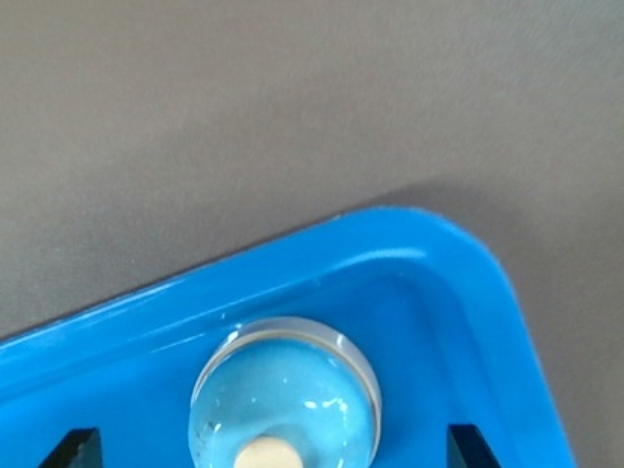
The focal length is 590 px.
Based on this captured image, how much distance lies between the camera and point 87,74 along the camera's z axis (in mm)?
202

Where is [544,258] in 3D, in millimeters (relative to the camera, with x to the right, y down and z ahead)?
(77, 8, 193)

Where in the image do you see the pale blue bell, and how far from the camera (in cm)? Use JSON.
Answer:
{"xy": [283, 421], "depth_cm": 17.1}

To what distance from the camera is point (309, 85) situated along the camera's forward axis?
19.4 centimetres

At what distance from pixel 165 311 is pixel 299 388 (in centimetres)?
4.7

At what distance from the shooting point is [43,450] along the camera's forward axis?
224 millimetres

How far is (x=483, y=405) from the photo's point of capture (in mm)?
194

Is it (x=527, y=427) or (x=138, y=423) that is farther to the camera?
(x=138, y=423)

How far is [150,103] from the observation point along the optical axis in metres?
0.201

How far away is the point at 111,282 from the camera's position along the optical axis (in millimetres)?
214

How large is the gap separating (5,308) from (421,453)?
162 millimetres

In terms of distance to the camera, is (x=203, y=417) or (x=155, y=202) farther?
(x=155, y=202)

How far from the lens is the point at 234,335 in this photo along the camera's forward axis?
0.202 meters

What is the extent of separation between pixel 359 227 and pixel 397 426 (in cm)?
8.1

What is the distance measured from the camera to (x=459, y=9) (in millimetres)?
184

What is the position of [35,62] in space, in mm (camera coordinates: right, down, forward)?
(-97, -60, 204)

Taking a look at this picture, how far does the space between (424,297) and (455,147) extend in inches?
1.99

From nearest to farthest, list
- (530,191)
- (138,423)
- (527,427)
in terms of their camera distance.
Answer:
(527,427)
(530,191)
(138,423)
